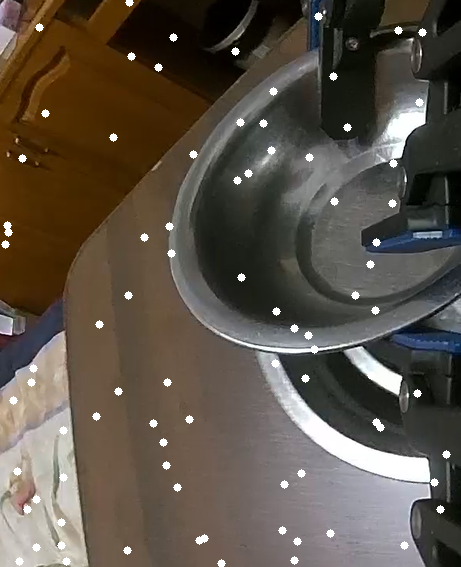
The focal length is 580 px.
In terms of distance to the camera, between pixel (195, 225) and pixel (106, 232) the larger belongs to pixel (106, 232).
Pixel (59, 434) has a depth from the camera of 104.6 cm.
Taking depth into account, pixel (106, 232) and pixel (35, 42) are 97.7 cm apart.
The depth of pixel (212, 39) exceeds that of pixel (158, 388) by 119.0 cm.
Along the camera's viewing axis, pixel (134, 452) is 38.2 cm out.
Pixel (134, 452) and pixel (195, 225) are 23.2 cm apart.
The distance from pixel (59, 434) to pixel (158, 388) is 75.2 cm.
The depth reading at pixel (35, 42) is 124.2 cm.
